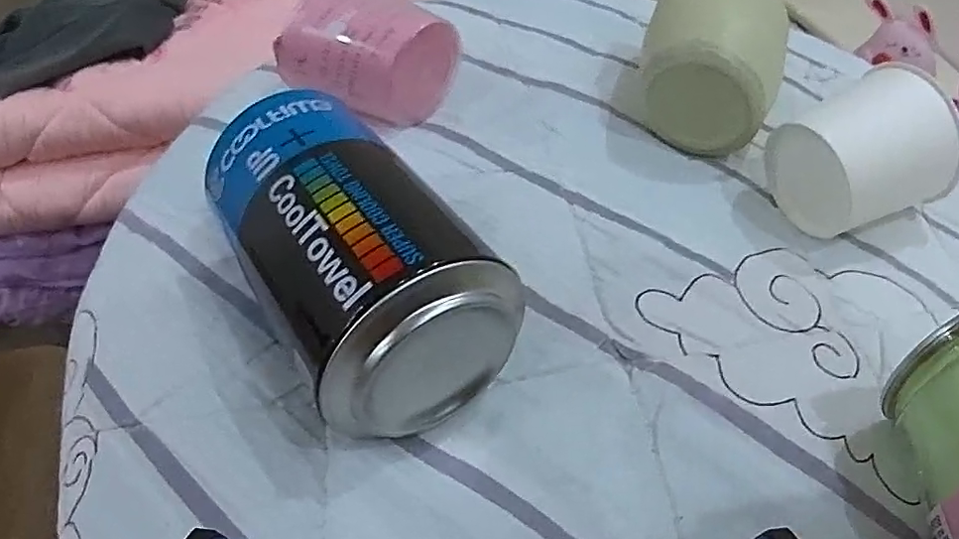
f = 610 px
In image terms, which way, right or left, should the gripper shift to go from the green cup at (710, 59) over to the pink cup at (366, 48)?
Answer: left
Counting pixel rows from the top of the image, which of the pink cup at (366, 48) or the white paper cup at (863, 158) has the higher row index?
Answer: the white paper cup
To have a horizontal scan of the image reach the green cup at (710, 59) before the white paper cup at (863, 158), should it begin at the right or left edge?
Answer: left
